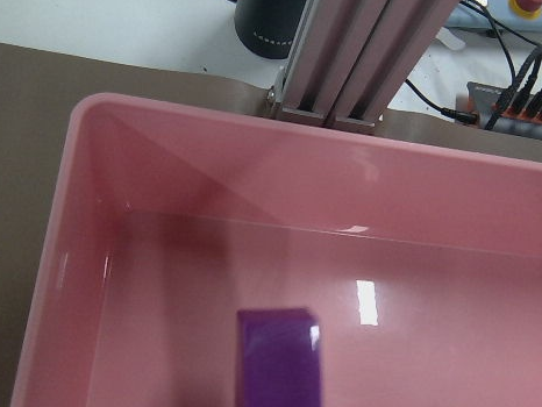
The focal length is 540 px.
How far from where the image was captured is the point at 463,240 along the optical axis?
33.5cm

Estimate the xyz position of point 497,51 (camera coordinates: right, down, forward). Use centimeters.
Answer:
(23.8, -16.0, 56.6)

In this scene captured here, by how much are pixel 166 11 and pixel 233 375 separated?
1.163ft

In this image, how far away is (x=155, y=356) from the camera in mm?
287

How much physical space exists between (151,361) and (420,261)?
0.172m

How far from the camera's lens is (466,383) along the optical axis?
311mm

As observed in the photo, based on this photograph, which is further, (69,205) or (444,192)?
(444,192)

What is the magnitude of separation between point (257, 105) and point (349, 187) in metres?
0.106

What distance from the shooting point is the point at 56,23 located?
0.484 meters

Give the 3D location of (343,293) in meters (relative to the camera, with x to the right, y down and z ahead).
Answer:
(0.043, 0.054, 0.319)

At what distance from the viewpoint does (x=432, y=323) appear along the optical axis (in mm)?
321

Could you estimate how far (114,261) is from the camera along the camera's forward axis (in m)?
0.303

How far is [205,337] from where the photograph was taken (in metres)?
0.295

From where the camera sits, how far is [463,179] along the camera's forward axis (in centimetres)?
26.8

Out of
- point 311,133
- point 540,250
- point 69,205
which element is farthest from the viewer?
point 540,250

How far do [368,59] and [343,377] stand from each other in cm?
17.5

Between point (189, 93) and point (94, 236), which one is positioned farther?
point (189, 93)
